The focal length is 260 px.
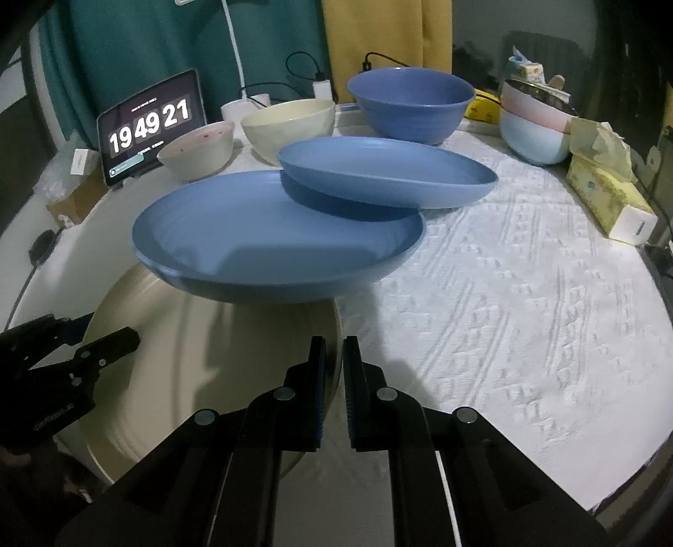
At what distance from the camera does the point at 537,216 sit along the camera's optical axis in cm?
18.8

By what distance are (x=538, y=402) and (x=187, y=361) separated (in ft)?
0.68

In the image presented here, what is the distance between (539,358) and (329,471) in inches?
5.28

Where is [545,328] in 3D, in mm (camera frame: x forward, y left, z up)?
(122, -138, -35)

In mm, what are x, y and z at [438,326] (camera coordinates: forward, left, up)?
(140, -62, -30)

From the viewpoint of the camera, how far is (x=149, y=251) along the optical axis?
0.428 ft

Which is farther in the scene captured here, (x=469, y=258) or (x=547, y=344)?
(x=469, y=258)

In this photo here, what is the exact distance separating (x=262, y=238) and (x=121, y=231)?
9.95 inches

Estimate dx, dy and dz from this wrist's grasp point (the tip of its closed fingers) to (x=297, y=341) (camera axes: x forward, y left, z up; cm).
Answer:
(0.8, 2.0, 0.0)

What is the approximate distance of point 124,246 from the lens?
0.24 metres

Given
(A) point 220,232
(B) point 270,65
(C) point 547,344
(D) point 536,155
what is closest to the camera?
(C) point 547,344

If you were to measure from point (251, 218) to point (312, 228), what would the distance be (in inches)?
2.10

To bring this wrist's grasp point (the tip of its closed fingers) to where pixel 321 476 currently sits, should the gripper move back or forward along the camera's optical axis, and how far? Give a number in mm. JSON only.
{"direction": "back", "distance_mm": 34}

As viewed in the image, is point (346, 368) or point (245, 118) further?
point (245, 118)

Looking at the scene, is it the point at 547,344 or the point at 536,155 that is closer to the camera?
the point at 547,344

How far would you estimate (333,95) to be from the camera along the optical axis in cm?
40.6

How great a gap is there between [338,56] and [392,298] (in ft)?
1.41

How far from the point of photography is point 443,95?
27.7cm

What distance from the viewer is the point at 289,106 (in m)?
0.31

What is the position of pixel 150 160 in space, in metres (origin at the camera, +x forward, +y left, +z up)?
(0.370, 0.347, 0.219)

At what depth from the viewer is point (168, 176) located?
1.132 feet

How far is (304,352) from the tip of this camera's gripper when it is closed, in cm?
1.6

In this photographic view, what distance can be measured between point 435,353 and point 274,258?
0.11 meters

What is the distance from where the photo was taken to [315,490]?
3.58 inches

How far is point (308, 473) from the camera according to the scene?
97 millimetres

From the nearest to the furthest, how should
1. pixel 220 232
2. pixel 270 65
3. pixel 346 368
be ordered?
pixel 346 368 < pixel 220 232 < pixel 270 65

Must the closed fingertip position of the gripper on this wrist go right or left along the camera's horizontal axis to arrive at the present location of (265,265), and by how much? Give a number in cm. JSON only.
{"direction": "left", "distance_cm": 4.4}
